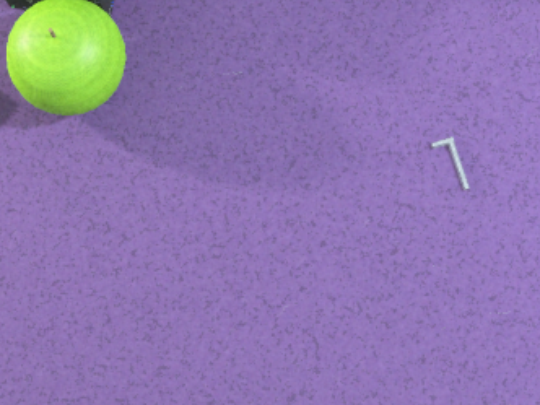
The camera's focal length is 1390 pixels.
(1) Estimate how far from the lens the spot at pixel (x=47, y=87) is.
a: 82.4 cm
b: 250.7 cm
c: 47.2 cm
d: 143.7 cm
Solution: a
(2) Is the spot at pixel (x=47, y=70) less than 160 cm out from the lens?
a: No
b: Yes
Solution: b
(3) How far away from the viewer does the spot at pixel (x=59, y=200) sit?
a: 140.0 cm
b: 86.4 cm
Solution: b
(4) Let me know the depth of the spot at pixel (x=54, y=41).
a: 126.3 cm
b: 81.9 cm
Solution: b
